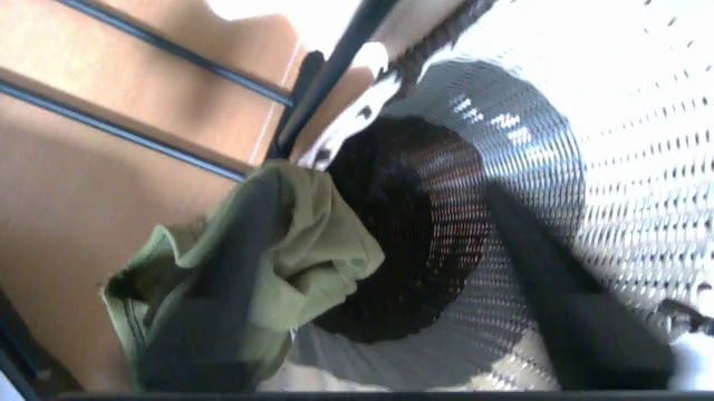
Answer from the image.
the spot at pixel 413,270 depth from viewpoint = 75.0 cm
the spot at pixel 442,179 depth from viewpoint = 74.7 cm
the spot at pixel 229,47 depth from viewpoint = 60.6 cm
